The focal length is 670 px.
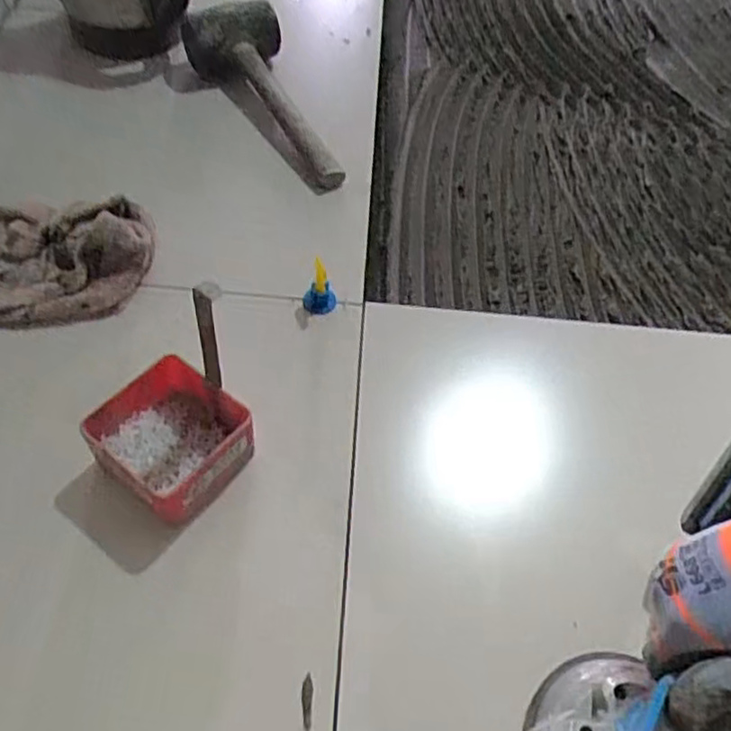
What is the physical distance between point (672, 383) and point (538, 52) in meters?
0.592

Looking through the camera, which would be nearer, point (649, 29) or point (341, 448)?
point (341, 448)

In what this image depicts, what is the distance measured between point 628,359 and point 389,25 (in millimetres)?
770

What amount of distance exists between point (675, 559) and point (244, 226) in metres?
0.622

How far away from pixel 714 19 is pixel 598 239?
57.4 centimetres

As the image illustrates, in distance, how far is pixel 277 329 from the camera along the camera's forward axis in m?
0.644

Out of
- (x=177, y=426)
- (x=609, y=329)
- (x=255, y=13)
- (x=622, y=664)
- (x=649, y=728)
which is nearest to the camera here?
(x=649, y=728)

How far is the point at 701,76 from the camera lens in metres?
0.996

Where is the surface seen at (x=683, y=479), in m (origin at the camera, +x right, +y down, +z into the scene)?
(0.348, 0.125, 0.738)

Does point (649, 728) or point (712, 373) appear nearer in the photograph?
point (649, 728)

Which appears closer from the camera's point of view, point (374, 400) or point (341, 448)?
point (341, 448)

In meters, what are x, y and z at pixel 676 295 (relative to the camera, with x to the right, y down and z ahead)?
(0.335, -0.075, 0.728)

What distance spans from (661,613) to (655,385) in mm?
361

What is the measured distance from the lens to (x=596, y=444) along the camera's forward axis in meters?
0.748

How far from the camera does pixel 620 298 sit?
2.363ft

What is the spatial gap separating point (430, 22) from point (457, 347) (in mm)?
595

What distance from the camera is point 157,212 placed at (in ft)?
2.713

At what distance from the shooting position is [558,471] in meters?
0.762

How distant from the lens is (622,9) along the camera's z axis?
1.094m

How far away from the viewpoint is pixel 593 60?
1.004m

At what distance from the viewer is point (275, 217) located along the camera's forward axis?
82.5cm

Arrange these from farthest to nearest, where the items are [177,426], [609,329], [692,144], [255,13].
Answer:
[692,144]
[255,13]
[609,329]
[177,426]

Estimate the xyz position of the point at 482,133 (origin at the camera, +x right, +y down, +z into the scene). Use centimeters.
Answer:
(15.0, -29.7, 86.4)
